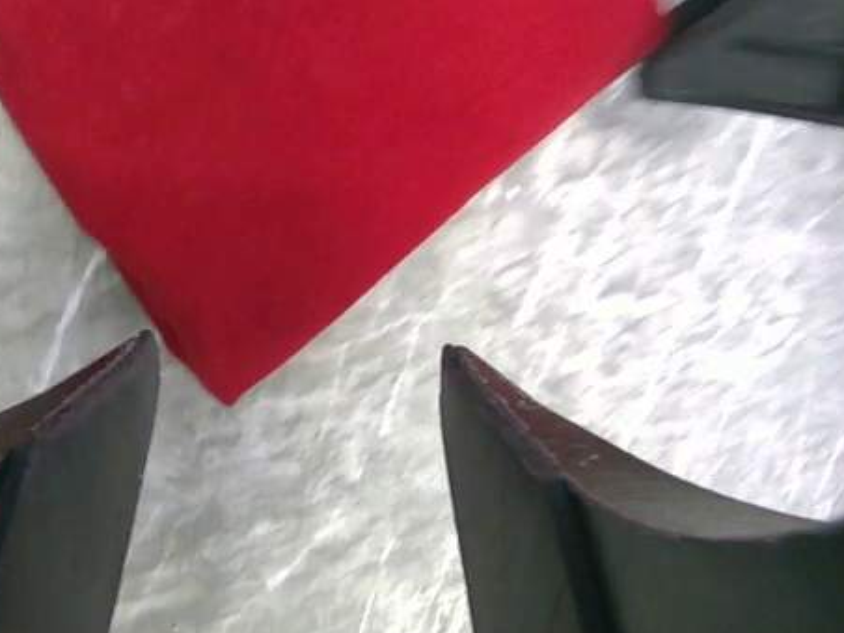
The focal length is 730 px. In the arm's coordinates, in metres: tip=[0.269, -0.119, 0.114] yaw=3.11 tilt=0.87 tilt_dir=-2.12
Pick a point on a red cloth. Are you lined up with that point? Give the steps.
Red cloth: at (269, 41)
Where the gripper would land if lowered vertically: (155, 283)
Error right in the picture ≈ 0.038 m
Error up in the picture ≈ 0.076 m
Picture right, in the arm's axes = (cos(yaw), sin(yaw)) = (cos(3.11), sin(3.11)) = (-1.000, 0.032)
Picture up, in the arm's axes = (-sin(yaw), cos(yaw)) = (-0.032, -1.000)
Move = error right · picture right + error up · picture up = 0.038 · (-1.000, 0.032) + 0.076 · (-0.032, -1.000) = (-0.040, -0.075) m
New position = tip + move = (0.269, -0.119) + (-0.040, -0.075) = (0.229, -0.194) m
Length of the move = √((-0.040)² + (-0.075)²) = 0.085 m
Lined up (within 0.02 m)? 0.085 ≥ 0.02, so no
